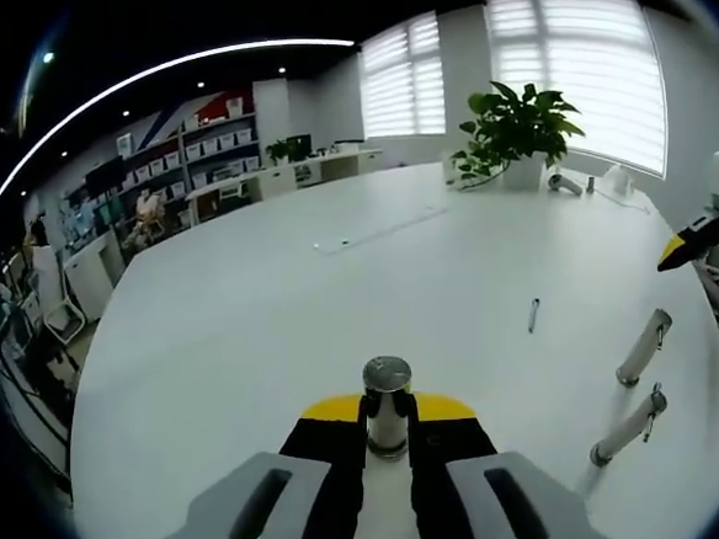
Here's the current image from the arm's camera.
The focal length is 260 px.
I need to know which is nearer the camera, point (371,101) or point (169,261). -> Point (169,261).
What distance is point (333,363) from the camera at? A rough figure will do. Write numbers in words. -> Twenty centimetres.
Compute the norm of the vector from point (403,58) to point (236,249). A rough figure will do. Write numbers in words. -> Three hundred sixty-two centimetres.
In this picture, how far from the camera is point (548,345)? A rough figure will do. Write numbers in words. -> Seventeen centimetres.
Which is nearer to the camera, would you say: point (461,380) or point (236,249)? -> Point (461,380).
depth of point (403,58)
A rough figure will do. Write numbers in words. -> Two hundred sixty-two centimetres.
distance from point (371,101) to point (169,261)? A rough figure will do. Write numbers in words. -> Three hundred ninety-eight centimetres.
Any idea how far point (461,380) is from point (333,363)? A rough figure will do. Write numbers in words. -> Ten centimetres.
